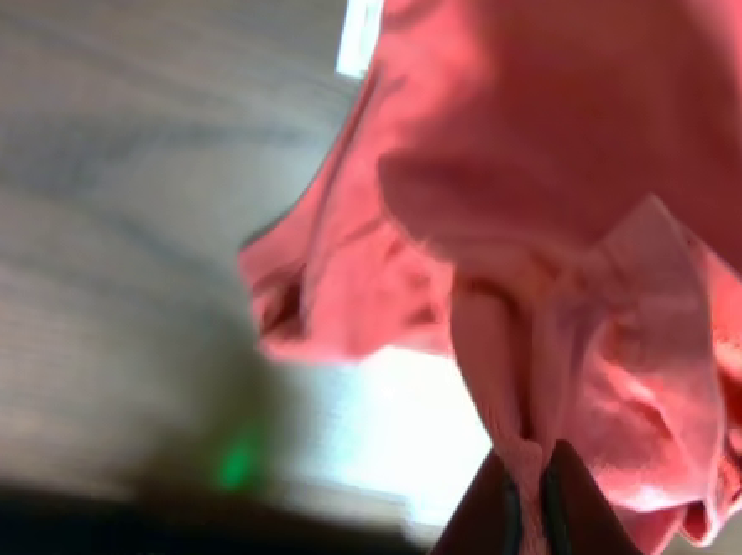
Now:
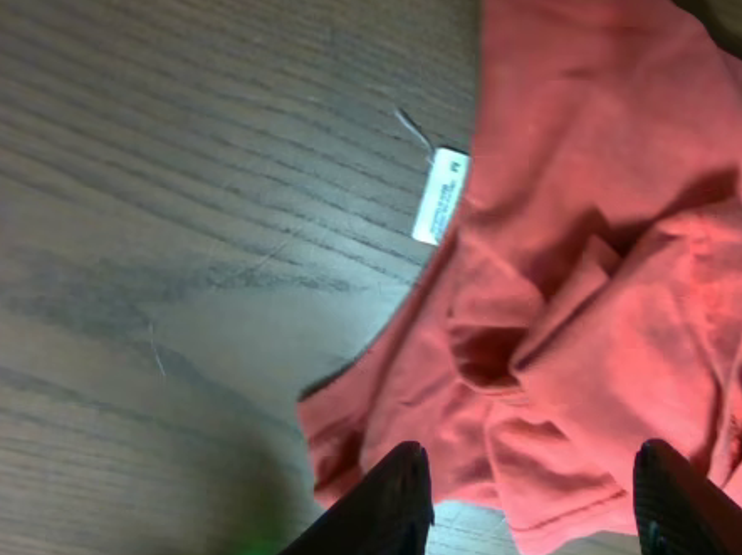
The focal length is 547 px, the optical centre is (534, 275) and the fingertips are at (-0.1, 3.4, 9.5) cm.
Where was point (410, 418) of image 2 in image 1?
[347, 259]
